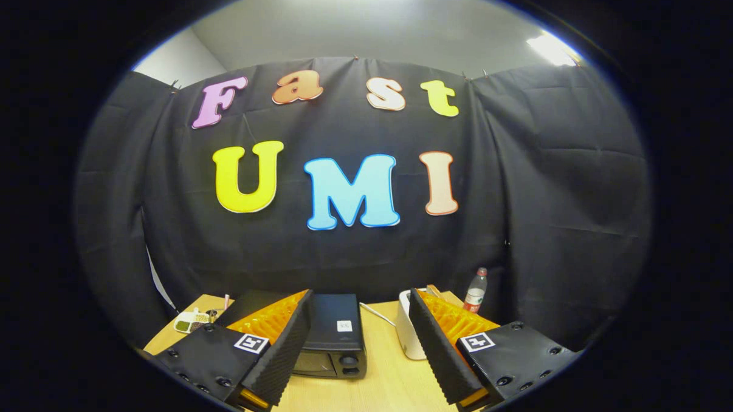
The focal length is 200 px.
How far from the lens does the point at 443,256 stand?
2.810 feet

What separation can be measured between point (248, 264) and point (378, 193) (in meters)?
0.65

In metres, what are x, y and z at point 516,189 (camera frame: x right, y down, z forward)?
(0.697, -0.098, 0.704)

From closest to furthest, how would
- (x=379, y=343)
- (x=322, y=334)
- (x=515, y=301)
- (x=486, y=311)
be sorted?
(x=322, y=334) < (x=379, y=343) < (x=515, y=301) < (x=486, y=311)

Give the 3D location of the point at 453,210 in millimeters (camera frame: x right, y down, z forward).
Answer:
(406, 23, 851)

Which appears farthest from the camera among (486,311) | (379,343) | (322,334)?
(486,311)

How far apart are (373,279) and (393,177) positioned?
50.5 centimetres

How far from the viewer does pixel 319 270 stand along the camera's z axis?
746 mm

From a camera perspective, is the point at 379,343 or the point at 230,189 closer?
the point at 379,343

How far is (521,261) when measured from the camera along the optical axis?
0.65 m

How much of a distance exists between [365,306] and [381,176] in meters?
0.59

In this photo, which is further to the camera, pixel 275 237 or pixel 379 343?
pixel 275 237

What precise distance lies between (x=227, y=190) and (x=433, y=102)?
107.4 centimetres

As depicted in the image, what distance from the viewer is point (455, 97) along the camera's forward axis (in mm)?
854

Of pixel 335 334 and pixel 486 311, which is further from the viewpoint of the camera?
pixel 486 311

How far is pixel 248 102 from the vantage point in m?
0.66

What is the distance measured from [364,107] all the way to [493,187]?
74.4 cm

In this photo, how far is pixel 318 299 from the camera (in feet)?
1.35

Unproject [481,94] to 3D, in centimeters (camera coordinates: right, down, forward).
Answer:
(66.0, -75.0, 79.3)

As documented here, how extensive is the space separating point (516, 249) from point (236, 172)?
1295mm

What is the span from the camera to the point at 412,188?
816 mm

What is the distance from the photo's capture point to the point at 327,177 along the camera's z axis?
2.449 feet

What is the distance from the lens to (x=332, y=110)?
73.8 cm
